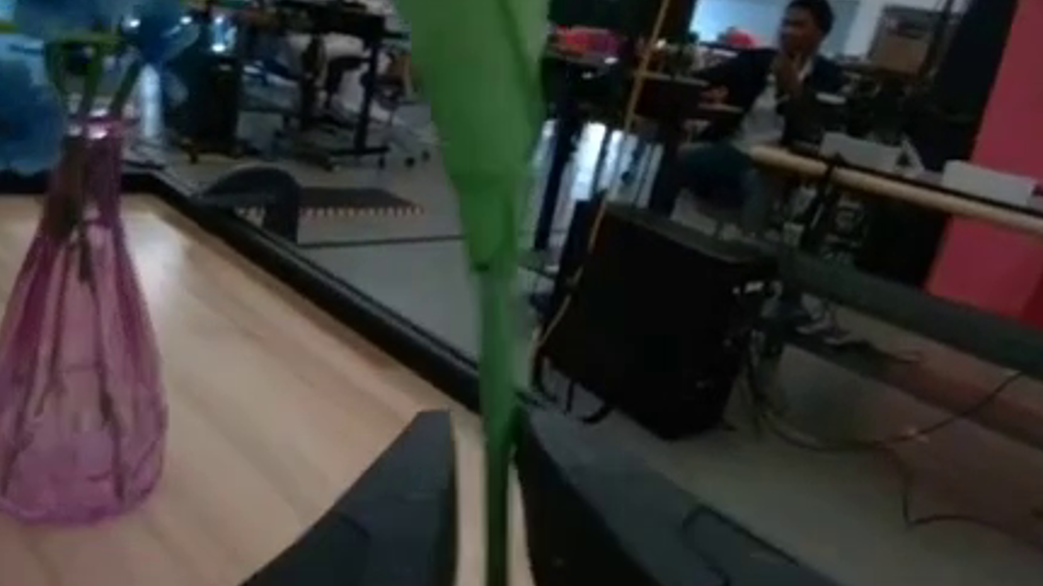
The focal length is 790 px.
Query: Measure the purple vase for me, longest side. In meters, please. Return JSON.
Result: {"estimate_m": 0.137}
